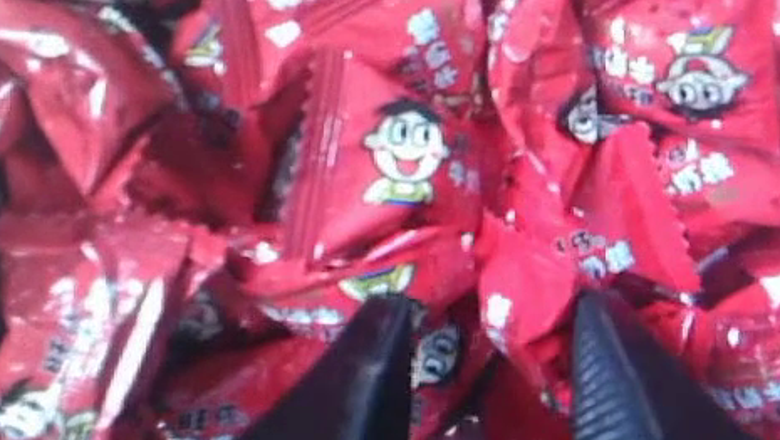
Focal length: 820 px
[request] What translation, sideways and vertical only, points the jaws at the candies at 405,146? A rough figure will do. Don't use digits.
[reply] one centimetre to the left, three centimetres up
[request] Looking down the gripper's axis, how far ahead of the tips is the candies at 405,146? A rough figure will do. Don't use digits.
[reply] one centimetre
